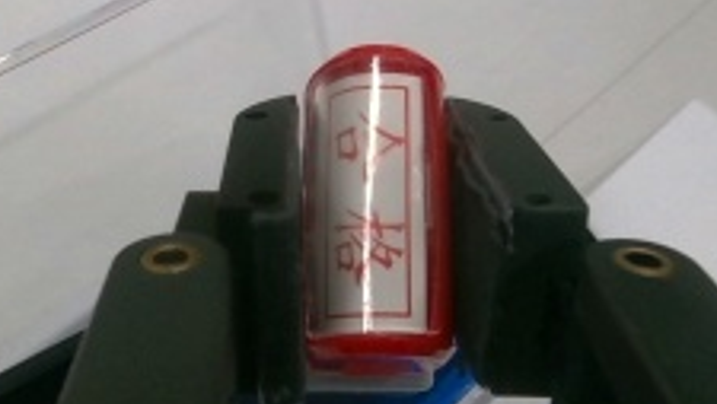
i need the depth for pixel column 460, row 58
Depth: 294 mm.
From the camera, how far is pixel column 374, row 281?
It's 97 mm away.
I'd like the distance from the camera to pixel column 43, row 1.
Estimated at 285 mm.
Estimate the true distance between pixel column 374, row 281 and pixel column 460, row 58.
214 mm
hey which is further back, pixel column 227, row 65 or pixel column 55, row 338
The more distant is pixel column 227, row 65.
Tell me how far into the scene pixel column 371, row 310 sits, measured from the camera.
Roughly 96 mm from the viewpoint.
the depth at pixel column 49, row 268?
219 mm, roughly.
